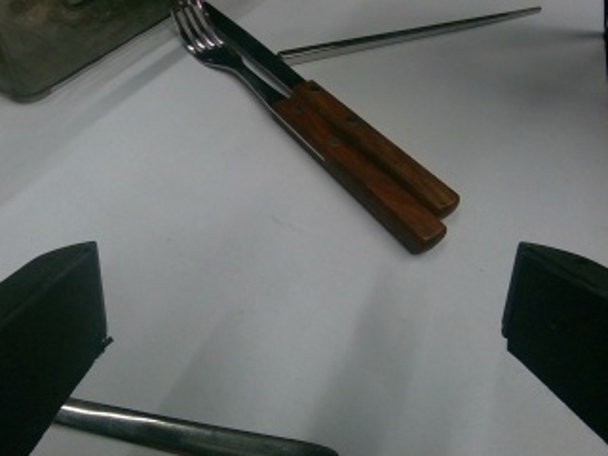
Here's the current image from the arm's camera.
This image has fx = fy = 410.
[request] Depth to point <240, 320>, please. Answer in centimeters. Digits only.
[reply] 13.7
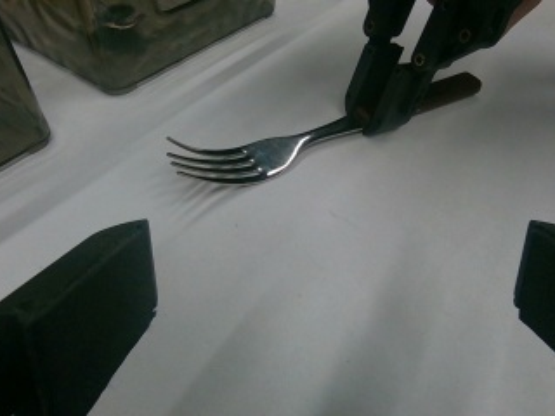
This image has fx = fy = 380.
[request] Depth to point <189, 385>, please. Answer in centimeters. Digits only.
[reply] 11.7
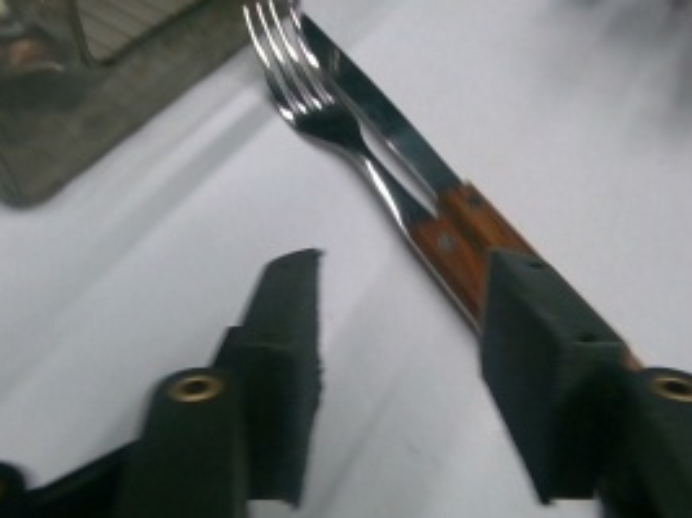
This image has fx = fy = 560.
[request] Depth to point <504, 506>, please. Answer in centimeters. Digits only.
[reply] 14.1
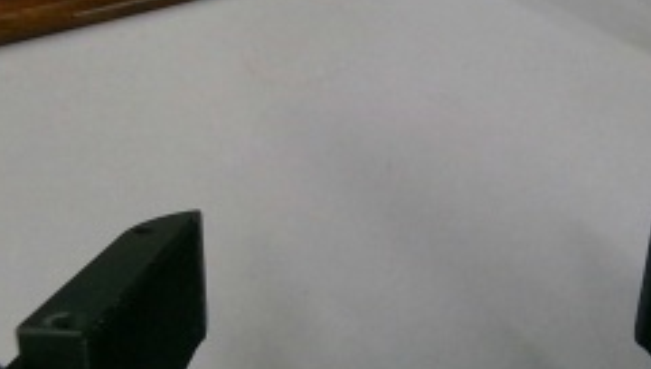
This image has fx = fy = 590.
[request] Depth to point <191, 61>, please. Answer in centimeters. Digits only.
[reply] 18.2
